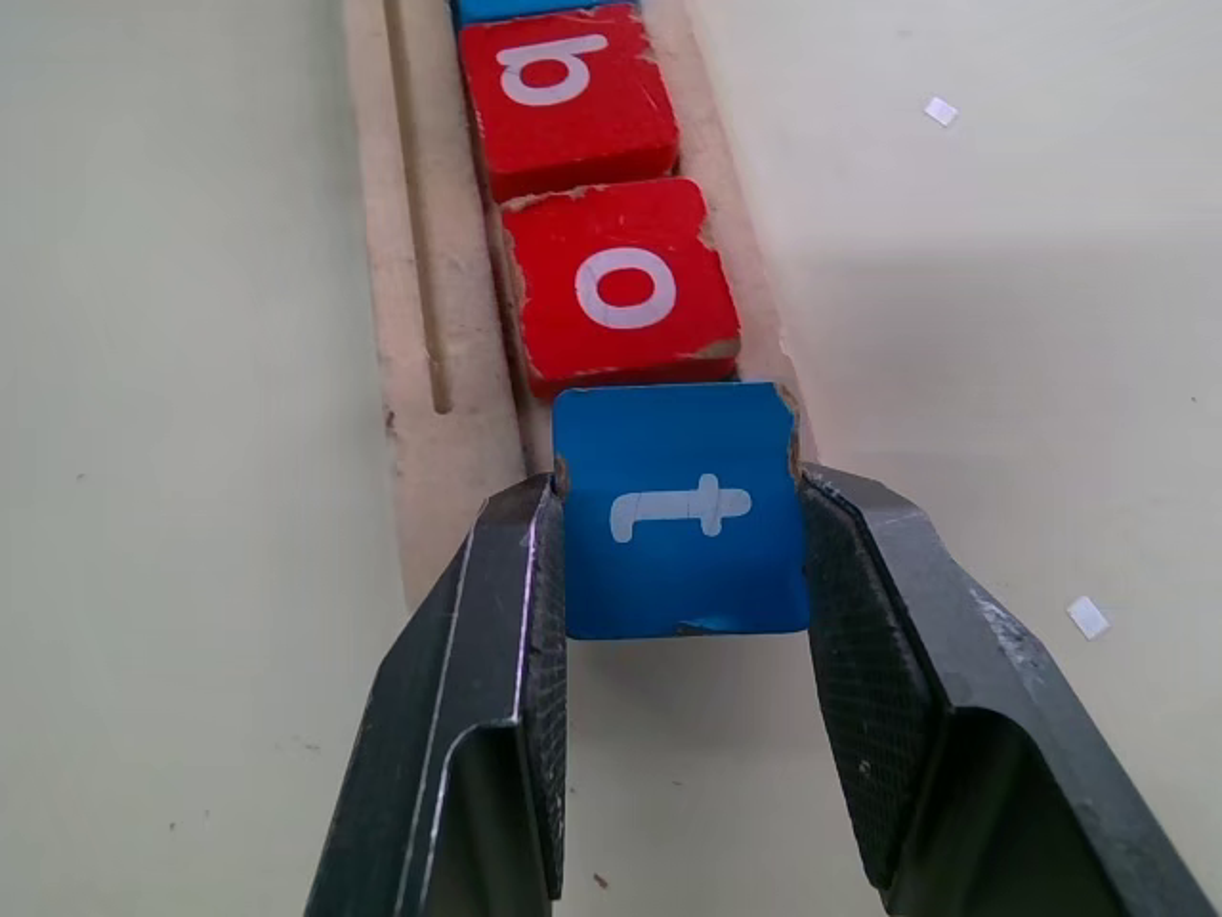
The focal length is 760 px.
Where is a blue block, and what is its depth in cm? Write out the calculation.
Location: (684, 543)
Opposite edges: (673, 386), (687, 632)
Span in the image = √((687 − 673)² + (632 − 386)²) = 246 px
Real span ≈ 3.1 cm
Distance = focal length × real span ÷ span in the image = 760 × 3.1 ÷ 246 = 9.6 cm
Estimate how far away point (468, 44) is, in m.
0.126
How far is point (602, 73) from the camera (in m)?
0.124
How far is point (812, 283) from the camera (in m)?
0.128
